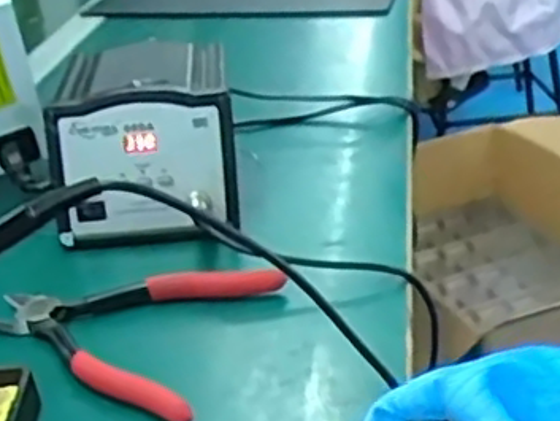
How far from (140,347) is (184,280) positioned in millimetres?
53

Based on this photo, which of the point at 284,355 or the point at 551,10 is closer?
the point at 284,355

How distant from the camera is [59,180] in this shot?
0.655m

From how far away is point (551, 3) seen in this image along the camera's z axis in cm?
254.1

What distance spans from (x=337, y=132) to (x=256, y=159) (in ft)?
0.376

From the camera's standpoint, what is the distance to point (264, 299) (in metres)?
0.580

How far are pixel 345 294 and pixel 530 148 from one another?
71.33 inches

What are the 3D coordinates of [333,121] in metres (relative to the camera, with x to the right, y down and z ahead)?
(0.050, -0.083, 0.864)

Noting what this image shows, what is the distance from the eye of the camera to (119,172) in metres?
0.647

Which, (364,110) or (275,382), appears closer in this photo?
(275,382)

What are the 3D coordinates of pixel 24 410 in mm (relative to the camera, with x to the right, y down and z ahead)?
(-136, 106, 476)

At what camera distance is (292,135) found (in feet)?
2.798

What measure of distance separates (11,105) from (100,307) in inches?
8.63

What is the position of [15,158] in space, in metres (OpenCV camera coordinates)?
(-0.209, -0.041, 0.713)

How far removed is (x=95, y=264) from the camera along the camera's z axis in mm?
661

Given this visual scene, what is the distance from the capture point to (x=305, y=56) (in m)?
1.073

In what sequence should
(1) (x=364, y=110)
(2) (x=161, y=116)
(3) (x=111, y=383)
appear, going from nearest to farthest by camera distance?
1. (3) (x=111, y=383)
2. (2) (x=161, y=116)
3. (1) (x=364, y=110)

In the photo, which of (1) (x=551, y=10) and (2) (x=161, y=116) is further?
(1) (x=551, y=10)

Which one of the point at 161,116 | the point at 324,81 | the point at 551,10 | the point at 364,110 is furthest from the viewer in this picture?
the point at 551,10

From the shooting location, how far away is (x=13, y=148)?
2.369ft

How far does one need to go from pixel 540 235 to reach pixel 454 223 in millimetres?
196

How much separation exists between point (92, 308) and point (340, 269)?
0.523ft

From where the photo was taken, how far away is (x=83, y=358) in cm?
51.1
